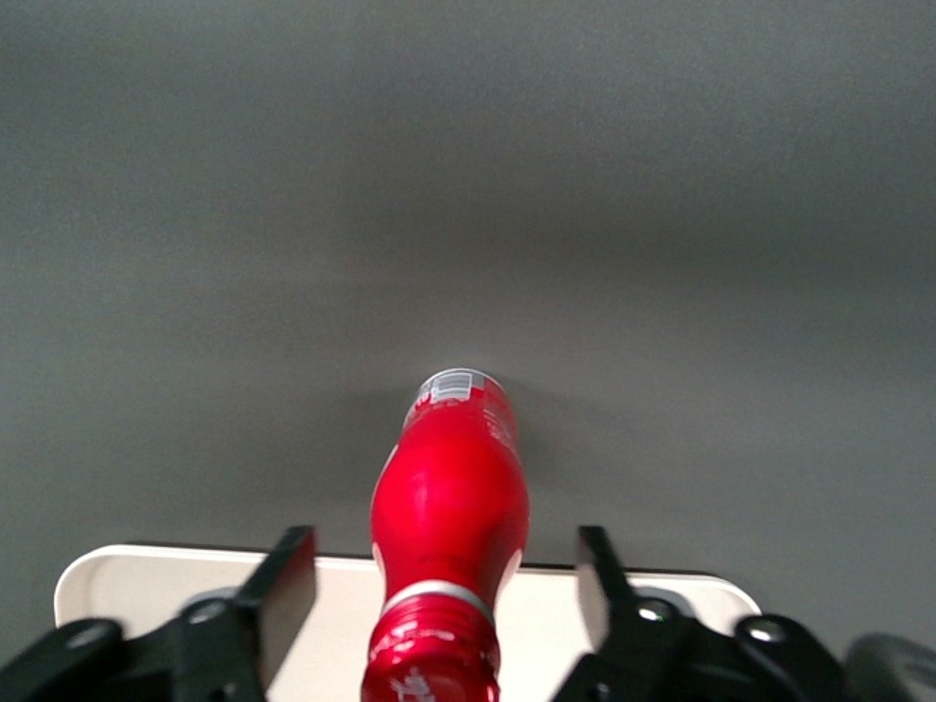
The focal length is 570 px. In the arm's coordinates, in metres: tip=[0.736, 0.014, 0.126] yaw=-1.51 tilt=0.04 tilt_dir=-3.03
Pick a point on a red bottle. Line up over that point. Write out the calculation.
Red bottle: at (449, 511)
Going straight down, the gripper lands at: (439, 545)
Error right in the image ≈ 0.003 m
Error up in the image ≈ 0.015 m
Image right, in the arm's axes = (cos(yaw), sin(yaw)) = (cos(-1.51), sin(-1.51)) = (0.061, -0.998)
Image up, in the arm's axes = (-sin(yaw), cos(yaw)) = (0.998, 0.061)
Move = error right × image right + error up × image up = 0.003 × (0.061, -0.998) + 0.015 × (0.998, 0.061) = (0.015, -0.002) m
New position = tip + move = (0.736, 0.014) + (0.015, -0.002) = (0.751, 0.012) m
Distance to move = √(0.015² + (-0.002)²) = 0.015 m
Lined up to begin with (within 0.02 m)? 0.015 < 0.02, so yes
